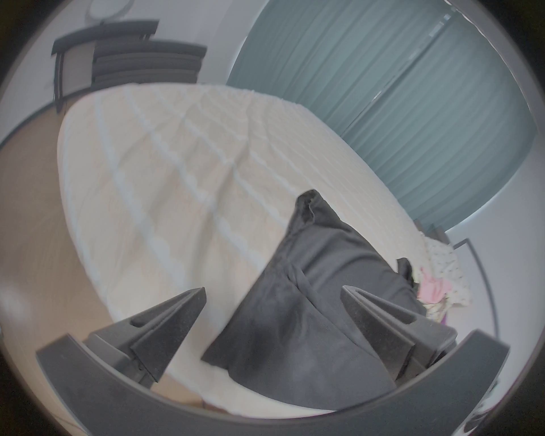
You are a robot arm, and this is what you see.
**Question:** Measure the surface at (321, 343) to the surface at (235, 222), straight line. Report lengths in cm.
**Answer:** 18.4 centimeters

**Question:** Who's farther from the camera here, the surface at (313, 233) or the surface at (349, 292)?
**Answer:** the surface at (313, 233)

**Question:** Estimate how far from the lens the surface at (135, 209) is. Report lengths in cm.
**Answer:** 12.0 centimeters

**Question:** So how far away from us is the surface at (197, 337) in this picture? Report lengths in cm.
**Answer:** 9.7 centimeters

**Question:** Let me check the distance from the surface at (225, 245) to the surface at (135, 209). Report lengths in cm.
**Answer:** 10.6 centimeters

